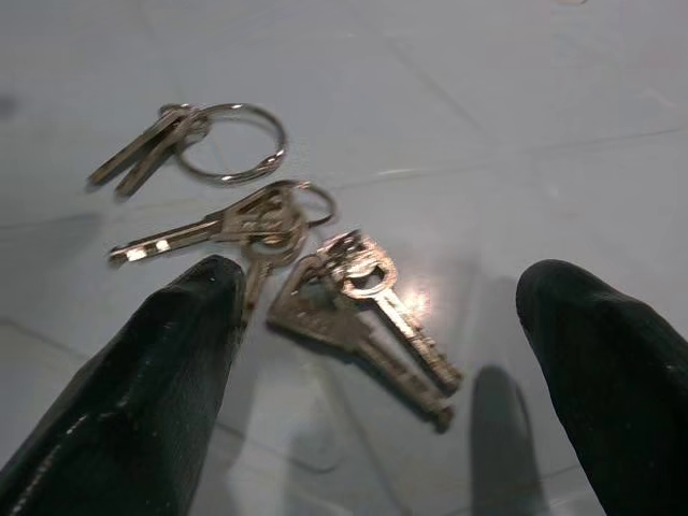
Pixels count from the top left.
**Question:** What distance is there between point 227,311 and point 268,417? I need it in cm.
**Answer:** 3.0 centimeters.

**Question:** Pick the farther one: the keys seen at 359,296 or point 253,152.
**Answer:** Point 253,152.

**Question:** distance camera point 20,460
I need it in cm.
**Answer:** 5.2 centimeters.

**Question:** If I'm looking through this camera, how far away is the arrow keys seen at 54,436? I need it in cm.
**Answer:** No arrow keys in view.

